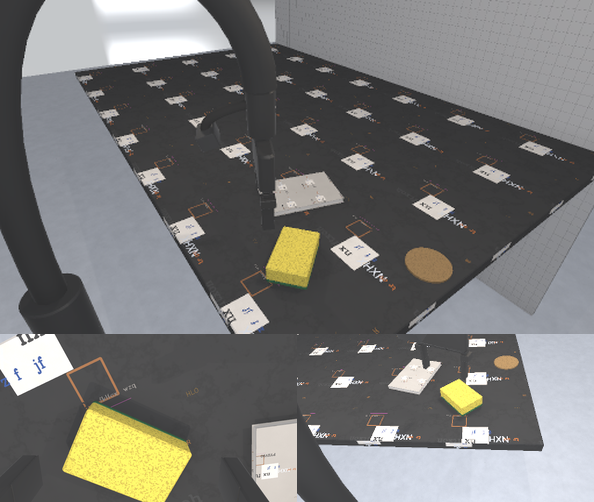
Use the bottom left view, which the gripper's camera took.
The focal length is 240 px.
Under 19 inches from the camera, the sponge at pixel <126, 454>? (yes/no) Yes.
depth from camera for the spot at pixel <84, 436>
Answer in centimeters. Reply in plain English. The spot at pixel <84, 436> is at a depth of 23.8 centimeters.
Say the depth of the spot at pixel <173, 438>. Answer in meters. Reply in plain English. The depth of the spot at pixel <173, 438> is 0.267 meters.
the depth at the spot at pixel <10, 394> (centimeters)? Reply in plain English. Relative to the camera, the spot at pixel <10, 394> sits at a depth of 25.9 centimeters.
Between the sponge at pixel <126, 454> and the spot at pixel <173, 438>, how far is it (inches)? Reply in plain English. In the real scene, the spot at pixel <173, 438> and the sponge at pixel <126, 454> are separated by 2.2 inches, point to point.
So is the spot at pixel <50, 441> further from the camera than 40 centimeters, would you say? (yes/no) No.
